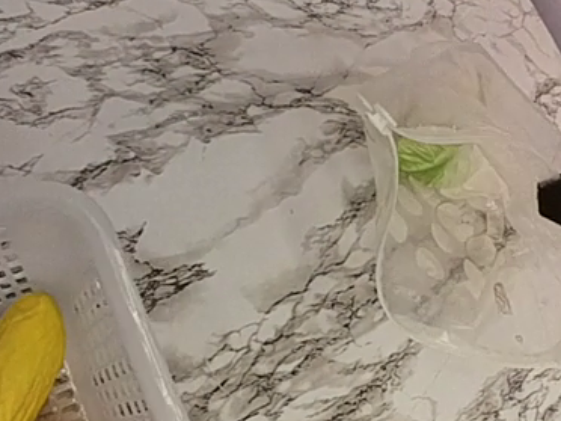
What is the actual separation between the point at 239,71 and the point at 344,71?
10.1 cm

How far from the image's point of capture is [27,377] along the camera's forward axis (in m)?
0.240

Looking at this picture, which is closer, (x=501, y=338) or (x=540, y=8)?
(x=501, y=338)

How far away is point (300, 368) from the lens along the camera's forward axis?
1.130 feet

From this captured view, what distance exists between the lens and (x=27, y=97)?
34.3 centimetres

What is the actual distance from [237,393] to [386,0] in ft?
1.383

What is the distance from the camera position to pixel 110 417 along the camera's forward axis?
10.47 inches

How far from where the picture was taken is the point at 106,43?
38.0 centimetres

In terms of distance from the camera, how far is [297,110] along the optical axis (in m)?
0.419

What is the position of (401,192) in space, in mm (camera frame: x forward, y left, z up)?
(425, -103, 16)

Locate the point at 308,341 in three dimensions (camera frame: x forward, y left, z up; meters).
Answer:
(0.353, -0.020, -0.093)

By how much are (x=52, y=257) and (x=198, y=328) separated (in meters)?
0.117

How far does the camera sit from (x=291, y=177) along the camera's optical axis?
394 millimetres

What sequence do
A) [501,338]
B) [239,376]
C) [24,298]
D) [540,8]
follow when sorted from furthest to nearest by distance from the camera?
[540,8] → [501,338] → [239,376] → [24,298]

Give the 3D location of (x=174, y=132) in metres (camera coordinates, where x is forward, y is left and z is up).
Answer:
(0.374, 0.080, 0.059)

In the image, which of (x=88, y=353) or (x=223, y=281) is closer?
(x=88, y=353)

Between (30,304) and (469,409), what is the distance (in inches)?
13.31

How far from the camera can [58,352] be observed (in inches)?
10.24

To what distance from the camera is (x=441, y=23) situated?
53.2cm

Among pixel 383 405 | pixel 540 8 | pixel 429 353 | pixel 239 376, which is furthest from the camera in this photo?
pixel 540 8

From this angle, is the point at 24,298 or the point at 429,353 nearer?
the point at 24,298

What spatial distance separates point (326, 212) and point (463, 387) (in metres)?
0.185

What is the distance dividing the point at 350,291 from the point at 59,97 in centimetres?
26.4
